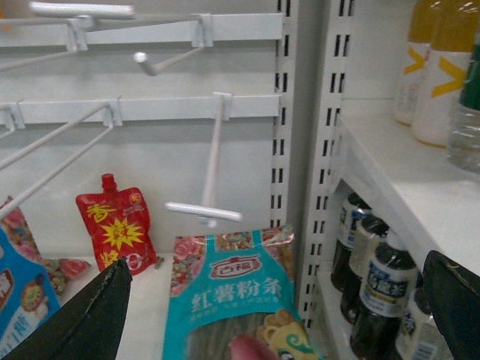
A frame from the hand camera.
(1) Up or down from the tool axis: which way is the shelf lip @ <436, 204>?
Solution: down
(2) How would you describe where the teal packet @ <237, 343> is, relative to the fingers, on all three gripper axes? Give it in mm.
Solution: left by 13, down by 285, forward by 189
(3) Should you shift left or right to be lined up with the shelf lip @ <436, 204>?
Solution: right
